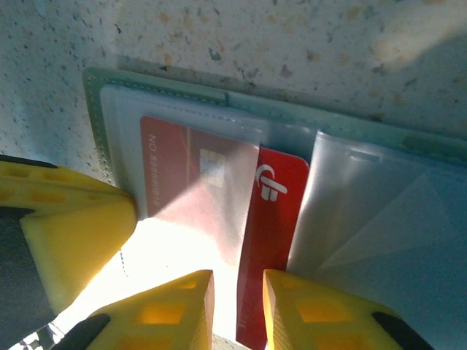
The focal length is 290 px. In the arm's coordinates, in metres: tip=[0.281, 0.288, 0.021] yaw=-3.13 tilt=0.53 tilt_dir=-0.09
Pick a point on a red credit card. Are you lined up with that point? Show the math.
Red credit card: pixel (281, 176)
Spot straight below the gripper: (246, 274)
Gap right in the image ~ 0.011 m
Gap up in the image ~ 0.039 m
Image right, in the arm's axes = (cos(yaw), sin(yaw)) = (cos(-3.13), sin(-3.13)) = (-1.000, -0.012)
Image up, in the arm's axes = (-sin(yaw), cos(yaw)) = (0.012, -1.000)
Move = gap right * image right + gap up * image up = 0.011 * (-1.000, -0.012) + 0.039 * (0.012, -1.000) = (-0.011, -0.039) m
Target = tip + move = (0.281, 0.288) + (-0.011, -0.039) = (0.270, 0.249) m
Length of the move = sqrt((-0.011)**2 + (-0.039)**2) = 0.041 m
Lined up (within 0.02 m)? 0.041 >= 0.02, so no
